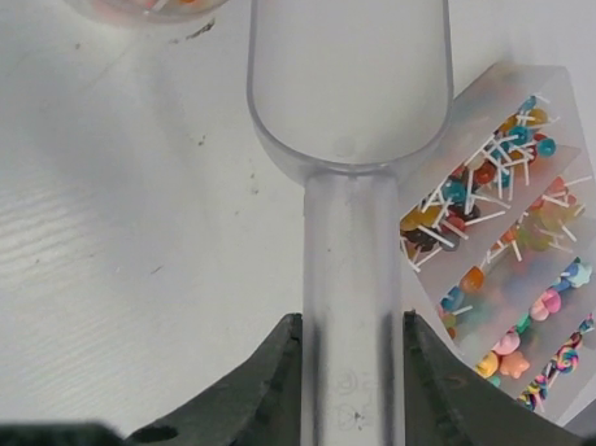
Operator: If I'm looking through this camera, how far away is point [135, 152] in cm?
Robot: 30 centimeters.
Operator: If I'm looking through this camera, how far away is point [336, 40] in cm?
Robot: 15 centimeters.
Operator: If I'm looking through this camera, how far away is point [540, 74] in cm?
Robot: 36 centimeters.
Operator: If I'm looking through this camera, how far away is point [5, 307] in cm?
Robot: 28 centimeters.
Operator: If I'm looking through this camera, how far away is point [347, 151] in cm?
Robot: 14 centimeters.
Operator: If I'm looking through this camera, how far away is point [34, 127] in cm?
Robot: 27 centimeters.
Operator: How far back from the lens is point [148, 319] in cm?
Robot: 32 centimeters.
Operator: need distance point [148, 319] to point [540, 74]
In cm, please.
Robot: 29 centimeters.
